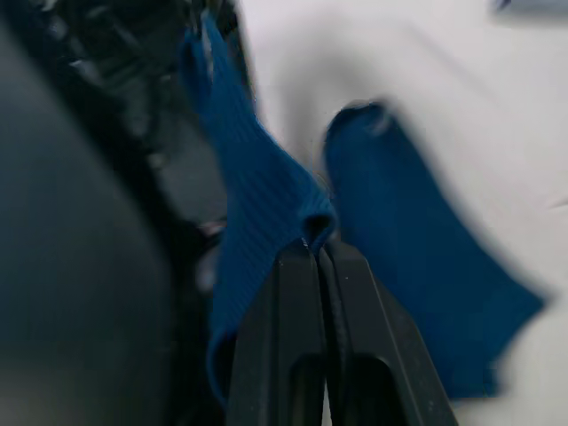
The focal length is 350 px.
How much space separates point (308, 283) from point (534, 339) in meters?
0.14

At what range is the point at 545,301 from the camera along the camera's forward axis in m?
0.16

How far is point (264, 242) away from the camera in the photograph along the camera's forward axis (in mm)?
115

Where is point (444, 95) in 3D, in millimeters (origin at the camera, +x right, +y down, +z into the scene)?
(119, -86, 256)

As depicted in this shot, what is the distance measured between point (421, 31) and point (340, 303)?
325mm

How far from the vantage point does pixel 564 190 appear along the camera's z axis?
0.604ft

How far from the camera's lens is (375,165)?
0.24 metres

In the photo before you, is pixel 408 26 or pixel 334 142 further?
pixel 408 26

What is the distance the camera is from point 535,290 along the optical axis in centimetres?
16.3

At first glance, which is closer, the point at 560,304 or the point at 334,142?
the point at 560,304

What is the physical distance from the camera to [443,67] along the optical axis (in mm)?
274

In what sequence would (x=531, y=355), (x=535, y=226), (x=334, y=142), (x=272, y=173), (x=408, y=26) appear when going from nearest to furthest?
(x=272, y=173) → (x=531, y=355) → (x=535, y=226) → (x=334, y=142) → (x=408, y=26)

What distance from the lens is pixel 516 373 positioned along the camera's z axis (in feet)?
0.49

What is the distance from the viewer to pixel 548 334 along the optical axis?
15.2cm

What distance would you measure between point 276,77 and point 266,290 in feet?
1.08

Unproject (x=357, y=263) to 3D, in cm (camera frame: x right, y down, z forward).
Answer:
(1.6, 1.1, 7.4)

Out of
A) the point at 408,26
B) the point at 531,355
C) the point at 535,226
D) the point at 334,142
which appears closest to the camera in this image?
the point at 531,355

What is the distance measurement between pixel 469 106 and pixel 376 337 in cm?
23.6

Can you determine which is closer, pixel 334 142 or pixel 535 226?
pixel 535 226

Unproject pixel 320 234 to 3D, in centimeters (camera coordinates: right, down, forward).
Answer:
(0.9, 0.6, 8.7)

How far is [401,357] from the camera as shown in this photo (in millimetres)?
58

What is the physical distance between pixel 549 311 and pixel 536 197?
6.4 centimetres
